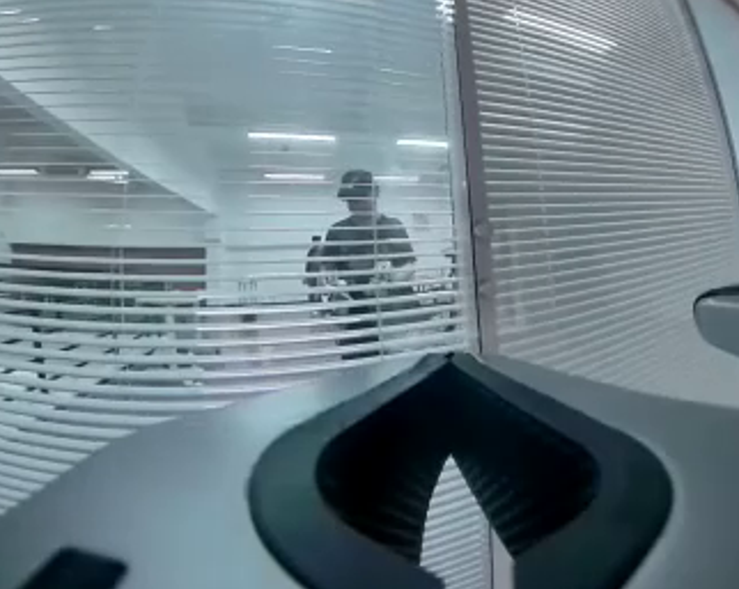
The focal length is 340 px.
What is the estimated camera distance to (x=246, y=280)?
18.59 inches

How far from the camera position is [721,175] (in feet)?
2.209

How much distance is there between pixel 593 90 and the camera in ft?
1.798

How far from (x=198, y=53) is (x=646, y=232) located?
0.920m

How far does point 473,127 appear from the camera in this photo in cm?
49.2

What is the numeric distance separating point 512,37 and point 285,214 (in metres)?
0.537

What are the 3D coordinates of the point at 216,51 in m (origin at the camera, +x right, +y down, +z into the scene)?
(-0.239, -0.331, 0.414)

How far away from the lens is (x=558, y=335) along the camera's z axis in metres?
0.580

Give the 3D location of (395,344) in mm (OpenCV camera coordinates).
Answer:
(37, 74, 522)

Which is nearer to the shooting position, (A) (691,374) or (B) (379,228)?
(B) (379,228)

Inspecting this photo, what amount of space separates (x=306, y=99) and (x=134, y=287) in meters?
0.349

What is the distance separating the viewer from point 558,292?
570mm

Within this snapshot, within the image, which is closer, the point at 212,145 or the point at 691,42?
the point at 212,145

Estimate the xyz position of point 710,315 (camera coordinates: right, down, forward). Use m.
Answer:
(0.169, 0.023, 0.128)

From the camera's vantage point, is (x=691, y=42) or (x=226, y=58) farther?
(x=691, y=42)

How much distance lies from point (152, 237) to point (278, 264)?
0.565 feet

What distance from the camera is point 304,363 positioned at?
1.641 feet

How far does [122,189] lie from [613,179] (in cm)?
86.5

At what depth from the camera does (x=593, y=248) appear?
0.579 meters

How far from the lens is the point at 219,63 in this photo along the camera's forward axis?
41.7 centimetres

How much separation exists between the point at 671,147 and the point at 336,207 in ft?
2.785
